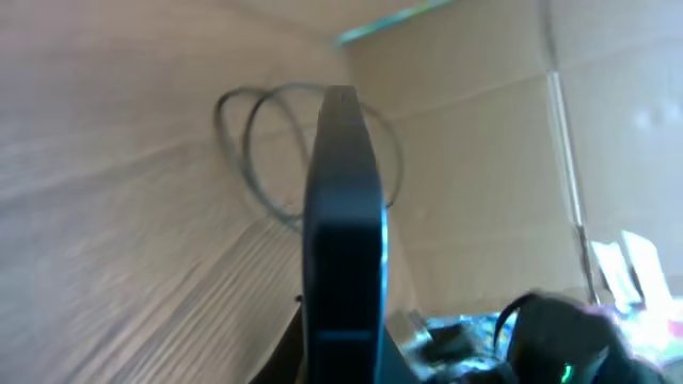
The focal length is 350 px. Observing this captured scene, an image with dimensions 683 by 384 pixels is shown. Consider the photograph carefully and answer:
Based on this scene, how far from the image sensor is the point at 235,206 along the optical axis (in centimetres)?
35.4

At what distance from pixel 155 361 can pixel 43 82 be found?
19.5 centimetres

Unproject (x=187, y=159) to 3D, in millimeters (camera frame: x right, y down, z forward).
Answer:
(-138, -30, 308)

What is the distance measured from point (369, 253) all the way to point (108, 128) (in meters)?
0.26

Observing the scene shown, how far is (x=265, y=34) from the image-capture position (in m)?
0.50

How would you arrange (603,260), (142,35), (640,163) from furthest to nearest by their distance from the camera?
(603,260)
(640,163)
(142,35)

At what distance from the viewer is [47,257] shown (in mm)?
194

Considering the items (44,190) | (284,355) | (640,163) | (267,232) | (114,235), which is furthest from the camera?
(640,163)

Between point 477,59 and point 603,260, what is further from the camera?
point 603,260

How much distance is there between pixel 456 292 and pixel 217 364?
83.2cm

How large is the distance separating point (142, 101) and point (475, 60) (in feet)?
2.39

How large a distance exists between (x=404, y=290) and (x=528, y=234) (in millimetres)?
346

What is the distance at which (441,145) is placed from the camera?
87.2 cm

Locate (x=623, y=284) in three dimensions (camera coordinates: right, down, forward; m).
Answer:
(0.697, 0.227, 0.849)

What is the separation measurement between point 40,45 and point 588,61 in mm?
899

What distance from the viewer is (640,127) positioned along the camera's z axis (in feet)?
2.43

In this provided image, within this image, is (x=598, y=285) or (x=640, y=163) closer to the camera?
(x=640, y=163)

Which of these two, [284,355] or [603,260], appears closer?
[284,355]

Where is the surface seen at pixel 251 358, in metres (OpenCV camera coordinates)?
(-0.086, 0.157, 0.325)

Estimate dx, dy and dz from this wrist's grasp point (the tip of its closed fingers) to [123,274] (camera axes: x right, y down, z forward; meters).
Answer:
(-0.147, 0.022, 0.137)

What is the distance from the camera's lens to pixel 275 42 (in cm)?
52.4

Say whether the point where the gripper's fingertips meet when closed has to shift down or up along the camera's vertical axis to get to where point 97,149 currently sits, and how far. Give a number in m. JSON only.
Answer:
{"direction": "up", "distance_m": 0.063}

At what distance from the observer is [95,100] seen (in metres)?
0.24

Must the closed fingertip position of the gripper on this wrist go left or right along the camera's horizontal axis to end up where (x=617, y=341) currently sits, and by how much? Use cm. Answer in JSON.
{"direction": "right", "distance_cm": 18.8}

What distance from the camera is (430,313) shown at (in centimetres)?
103.2

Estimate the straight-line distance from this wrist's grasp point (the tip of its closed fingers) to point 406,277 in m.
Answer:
0.89

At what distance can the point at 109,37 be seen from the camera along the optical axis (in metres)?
0.26
